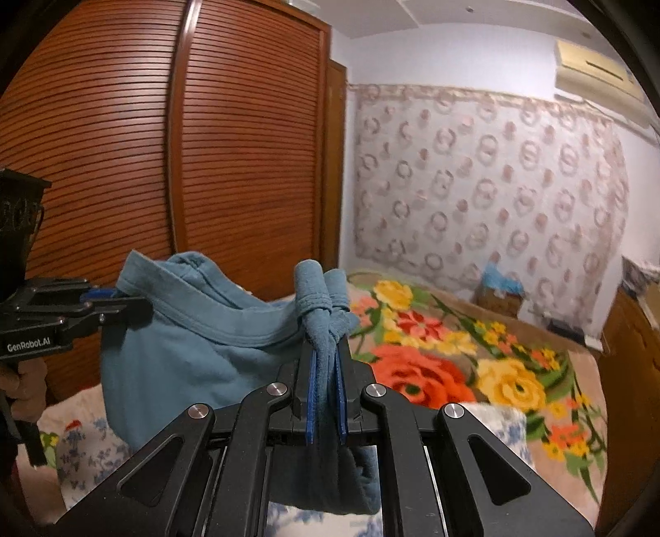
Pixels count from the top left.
I want to know how far point (502, 407) is from the camera. Use cm. Roughly is fine. Say it as you would aloud.

fifty-four centimetres

Which is the more faraway one, the bed located at (474, 371) or point (159, 158)?

the bed located at (474, 371)

Pick the nearer of point (423, 307) and point (151, 278).

point (151, 278)

